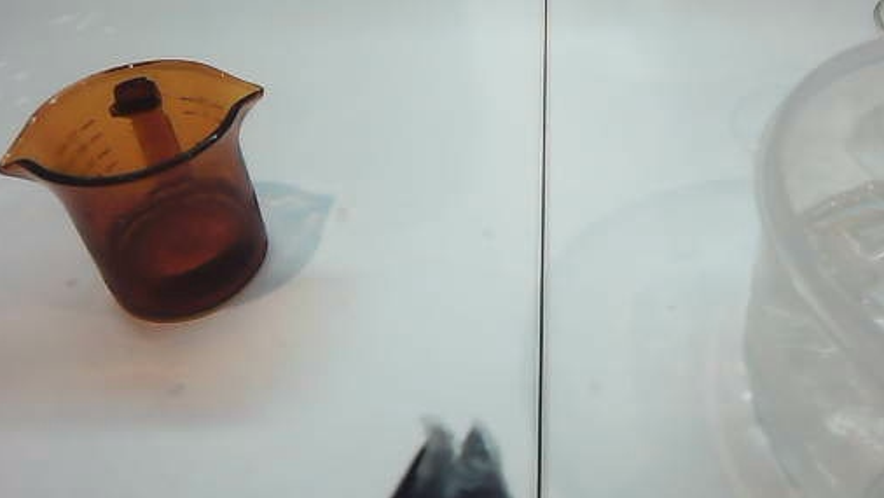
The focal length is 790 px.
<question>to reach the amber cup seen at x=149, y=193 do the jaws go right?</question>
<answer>No.</answer>
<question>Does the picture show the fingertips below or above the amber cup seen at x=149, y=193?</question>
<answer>The fingertips appear below the amber cup seen at x=149, y=193 in the picture.</answer>
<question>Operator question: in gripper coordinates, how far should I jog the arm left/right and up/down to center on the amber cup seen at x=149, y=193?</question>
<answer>Go 97 mm to the left and 44 mm down.</answer>
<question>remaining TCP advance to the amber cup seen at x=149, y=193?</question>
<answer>Close to 111 mm.</answer>
